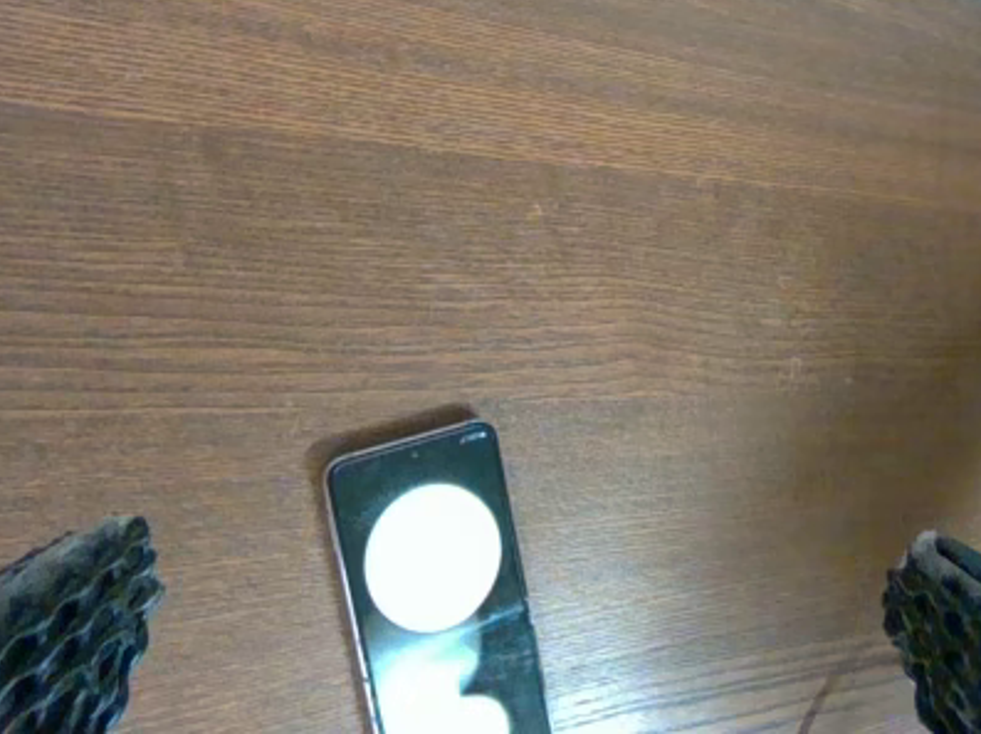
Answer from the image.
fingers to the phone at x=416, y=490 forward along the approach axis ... 0.177 m
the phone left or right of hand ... left
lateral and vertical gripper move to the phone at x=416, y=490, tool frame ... left 0.048 m, down 0.136 m
